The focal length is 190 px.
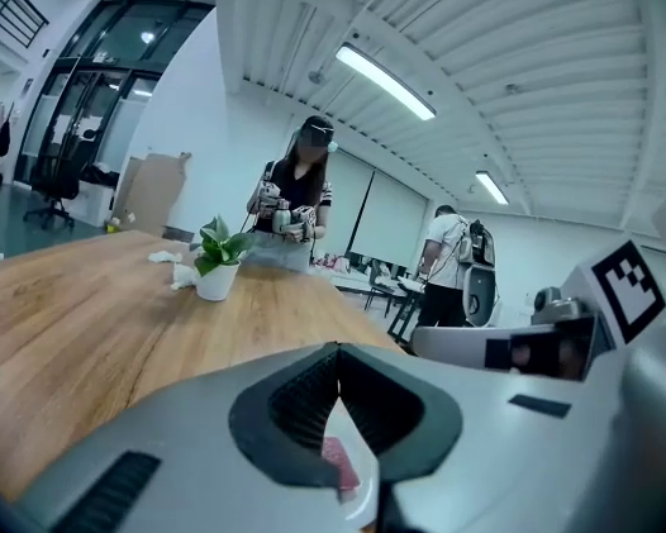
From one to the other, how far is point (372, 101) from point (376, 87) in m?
0.29

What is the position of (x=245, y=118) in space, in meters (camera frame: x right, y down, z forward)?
(-1.385, -2.256, 2.309)

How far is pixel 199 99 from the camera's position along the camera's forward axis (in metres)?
1.92

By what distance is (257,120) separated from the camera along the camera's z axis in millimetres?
2395

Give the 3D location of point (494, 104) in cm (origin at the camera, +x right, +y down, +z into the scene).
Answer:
(176.1, -172.1, 125.4)

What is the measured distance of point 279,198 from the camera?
31.10 inches

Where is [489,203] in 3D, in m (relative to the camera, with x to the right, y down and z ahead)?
(3.579, -1.383, 3.476)

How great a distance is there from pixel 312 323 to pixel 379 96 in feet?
9.21

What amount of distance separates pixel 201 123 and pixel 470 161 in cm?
431.6

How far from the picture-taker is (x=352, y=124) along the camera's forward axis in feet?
9.00

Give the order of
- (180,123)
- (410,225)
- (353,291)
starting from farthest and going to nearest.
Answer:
1. (410,225)
2. (353,291)
3. (180,123)

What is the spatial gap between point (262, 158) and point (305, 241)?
2.54 metres

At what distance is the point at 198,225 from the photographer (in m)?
2.55

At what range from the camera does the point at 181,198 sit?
91.46 inches

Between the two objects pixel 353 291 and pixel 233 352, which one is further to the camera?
pixel 353 291

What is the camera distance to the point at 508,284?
117.40 inches

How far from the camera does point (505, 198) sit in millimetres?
2443

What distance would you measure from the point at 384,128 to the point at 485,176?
1740mm

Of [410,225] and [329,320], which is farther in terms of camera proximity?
[410,225]

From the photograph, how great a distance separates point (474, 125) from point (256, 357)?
9.021 ft

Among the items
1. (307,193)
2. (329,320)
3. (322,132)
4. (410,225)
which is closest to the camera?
(329,320)

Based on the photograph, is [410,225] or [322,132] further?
[410,225]

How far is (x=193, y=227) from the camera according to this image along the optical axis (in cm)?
251.8
